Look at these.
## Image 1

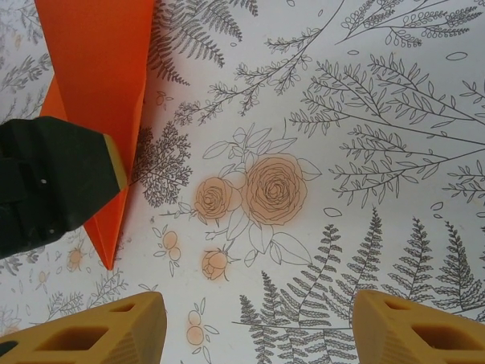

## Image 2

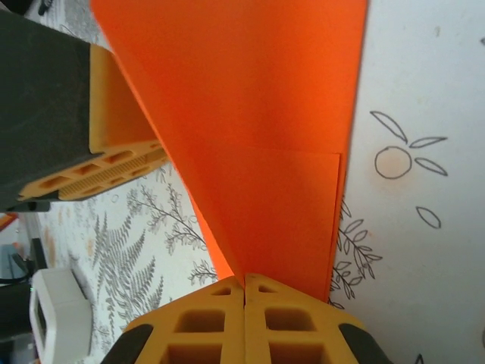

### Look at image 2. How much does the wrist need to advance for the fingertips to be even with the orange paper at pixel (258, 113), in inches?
Something like 1.0 in.

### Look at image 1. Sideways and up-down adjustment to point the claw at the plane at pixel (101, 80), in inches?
Shift it 4.2 in left and 1.8 in up.

